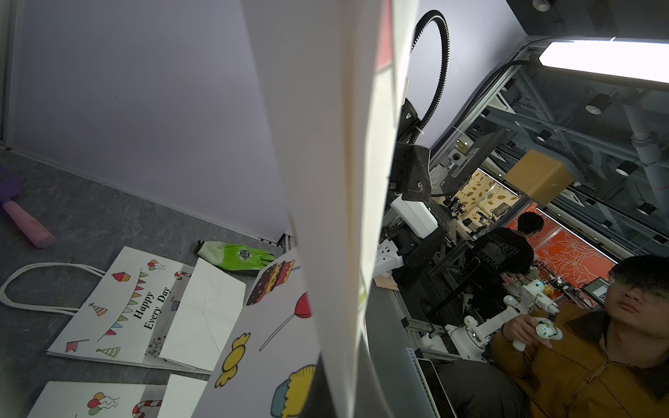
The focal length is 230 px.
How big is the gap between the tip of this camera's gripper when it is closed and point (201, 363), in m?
0.47

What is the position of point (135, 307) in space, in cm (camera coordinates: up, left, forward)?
(-17.9, 38.1, 44.1)

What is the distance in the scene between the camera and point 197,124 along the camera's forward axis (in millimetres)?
599

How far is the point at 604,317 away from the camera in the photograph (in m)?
0.82

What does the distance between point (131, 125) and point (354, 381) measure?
752 mm

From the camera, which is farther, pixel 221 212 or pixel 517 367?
pixel 517 367

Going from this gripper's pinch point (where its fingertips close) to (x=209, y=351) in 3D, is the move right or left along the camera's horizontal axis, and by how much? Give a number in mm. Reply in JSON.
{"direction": "left", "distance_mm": 248}

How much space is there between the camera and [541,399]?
824mm

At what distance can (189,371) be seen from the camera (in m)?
0.42

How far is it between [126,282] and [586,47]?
1.08 m

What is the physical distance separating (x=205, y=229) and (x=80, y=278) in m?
0.27

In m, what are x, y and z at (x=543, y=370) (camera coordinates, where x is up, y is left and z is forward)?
(-0.558, -0.744, 0.847)

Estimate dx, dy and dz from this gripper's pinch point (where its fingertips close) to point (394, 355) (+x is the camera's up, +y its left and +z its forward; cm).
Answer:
(-40.3, -18.5, 66.5)

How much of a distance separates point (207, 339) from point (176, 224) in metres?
0.31

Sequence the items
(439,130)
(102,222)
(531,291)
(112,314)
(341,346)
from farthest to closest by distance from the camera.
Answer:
(531,291)
(439,130)
(102,222)
(112,314)
(341,346)

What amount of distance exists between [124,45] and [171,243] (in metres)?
0.42

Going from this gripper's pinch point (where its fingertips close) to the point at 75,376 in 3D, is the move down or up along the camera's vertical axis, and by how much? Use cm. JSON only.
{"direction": "down", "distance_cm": 18.2}

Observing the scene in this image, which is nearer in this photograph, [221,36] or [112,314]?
[112,314]

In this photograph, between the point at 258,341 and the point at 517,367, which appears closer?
the point at 258,341

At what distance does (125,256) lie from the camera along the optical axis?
485 millimetres

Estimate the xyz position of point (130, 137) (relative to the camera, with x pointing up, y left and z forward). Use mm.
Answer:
(161, 515, 583)

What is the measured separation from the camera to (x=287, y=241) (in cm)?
85.5

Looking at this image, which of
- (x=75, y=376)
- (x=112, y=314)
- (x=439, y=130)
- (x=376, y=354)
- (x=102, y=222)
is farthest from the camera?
(x=439, y=130)

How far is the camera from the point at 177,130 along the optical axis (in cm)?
59.7

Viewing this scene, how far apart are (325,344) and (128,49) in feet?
2.33

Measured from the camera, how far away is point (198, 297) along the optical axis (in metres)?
0.50

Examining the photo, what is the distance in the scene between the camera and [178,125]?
59.2 cm
